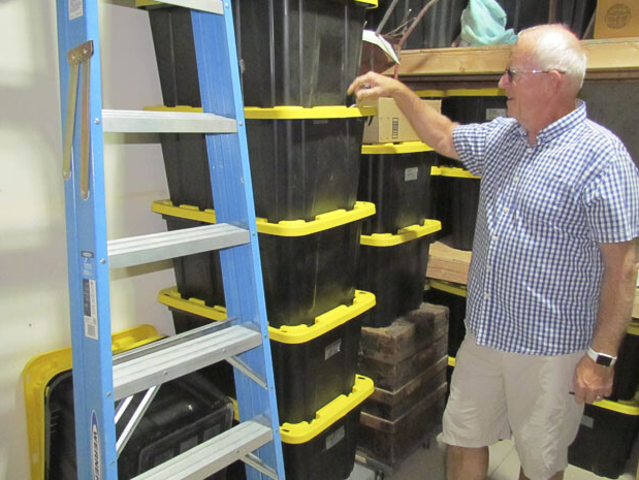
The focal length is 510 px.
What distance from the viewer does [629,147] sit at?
2378mm

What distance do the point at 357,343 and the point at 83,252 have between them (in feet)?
3.40

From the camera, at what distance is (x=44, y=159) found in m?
1.51

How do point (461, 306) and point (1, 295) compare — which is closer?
point (1, 295)

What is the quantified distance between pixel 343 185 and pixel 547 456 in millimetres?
987

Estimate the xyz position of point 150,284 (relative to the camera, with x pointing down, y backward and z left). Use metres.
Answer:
(0.16, -1.87, 0.61)

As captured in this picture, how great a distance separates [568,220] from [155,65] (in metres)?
1.40

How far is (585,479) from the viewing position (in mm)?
1989

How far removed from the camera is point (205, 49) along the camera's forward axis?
122 centimetres

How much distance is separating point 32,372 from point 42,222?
0.44 meters

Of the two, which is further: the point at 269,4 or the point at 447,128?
the point at 447,128

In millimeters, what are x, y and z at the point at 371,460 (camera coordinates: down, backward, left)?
(851, -1976, -200)

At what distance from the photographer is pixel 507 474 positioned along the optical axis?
201 centimetres

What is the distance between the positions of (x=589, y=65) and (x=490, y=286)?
908mm

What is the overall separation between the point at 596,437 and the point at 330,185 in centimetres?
149

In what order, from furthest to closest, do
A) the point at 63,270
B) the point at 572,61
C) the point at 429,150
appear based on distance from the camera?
the point at 429,150 > the point at 63,270 > the point at 572,61

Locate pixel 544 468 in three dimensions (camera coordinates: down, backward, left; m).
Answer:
(0.65, -1.46, -0.65)

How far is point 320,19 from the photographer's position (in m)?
1.38

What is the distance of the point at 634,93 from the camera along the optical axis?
2.33 metres

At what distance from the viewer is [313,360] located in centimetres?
158

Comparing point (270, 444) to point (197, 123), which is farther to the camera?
point (270, 444)

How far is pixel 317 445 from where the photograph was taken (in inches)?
65.0

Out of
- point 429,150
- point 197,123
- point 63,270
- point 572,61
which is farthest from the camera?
point 429,150
